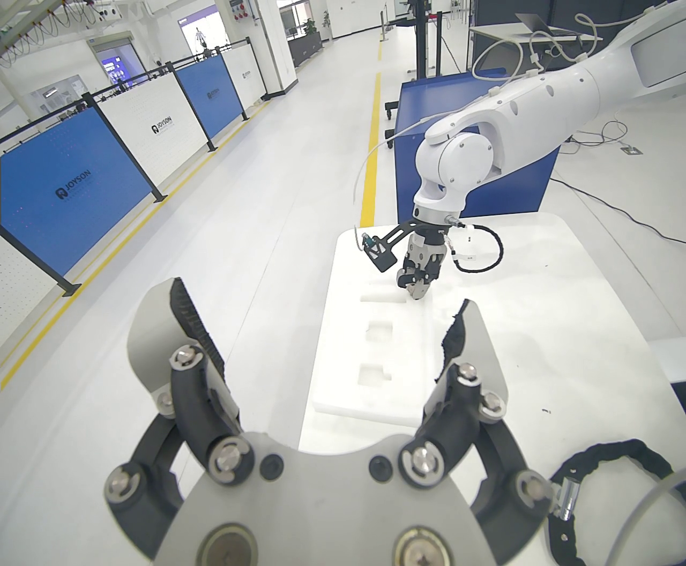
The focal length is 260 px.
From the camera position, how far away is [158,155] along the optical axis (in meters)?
3.056

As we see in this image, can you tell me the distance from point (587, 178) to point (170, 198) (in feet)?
12.769

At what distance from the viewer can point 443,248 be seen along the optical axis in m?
0.436

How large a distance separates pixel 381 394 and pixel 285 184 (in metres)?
2.426

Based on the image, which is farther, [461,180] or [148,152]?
[148,152]

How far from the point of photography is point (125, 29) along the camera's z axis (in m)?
3.961

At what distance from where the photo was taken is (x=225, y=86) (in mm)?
4119

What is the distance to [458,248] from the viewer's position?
0.642 meters

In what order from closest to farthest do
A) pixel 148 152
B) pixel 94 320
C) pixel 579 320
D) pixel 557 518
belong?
pixel 557 518, pixel 579 320, pixel 94 320, pixel 148 152

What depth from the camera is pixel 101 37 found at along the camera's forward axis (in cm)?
366.4

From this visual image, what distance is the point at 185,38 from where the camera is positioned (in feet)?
14.912

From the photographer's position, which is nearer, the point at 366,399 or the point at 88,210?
the point at 366,399

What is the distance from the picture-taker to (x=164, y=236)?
235.7 cm

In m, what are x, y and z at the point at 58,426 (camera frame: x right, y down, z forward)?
(-1.433, 0.736, 1.229)

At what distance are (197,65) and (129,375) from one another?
4409mm

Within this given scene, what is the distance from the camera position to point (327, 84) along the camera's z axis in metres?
4.911

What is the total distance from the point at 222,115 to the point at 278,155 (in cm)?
202.9

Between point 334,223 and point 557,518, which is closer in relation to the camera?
point 557,518

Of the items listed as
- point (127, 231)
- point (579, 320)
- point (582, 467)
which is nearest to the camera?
point (582, 467)

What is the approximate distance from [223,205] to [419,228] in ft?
8.253

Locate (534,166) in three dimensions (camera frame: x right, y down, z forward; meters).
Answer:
(0.532, -0.312, 0.630)

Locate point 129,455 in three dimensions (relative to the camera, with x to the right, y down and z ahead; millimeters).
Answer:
(-871, 739, 1060)

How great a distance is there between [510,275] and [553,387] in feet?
0.828
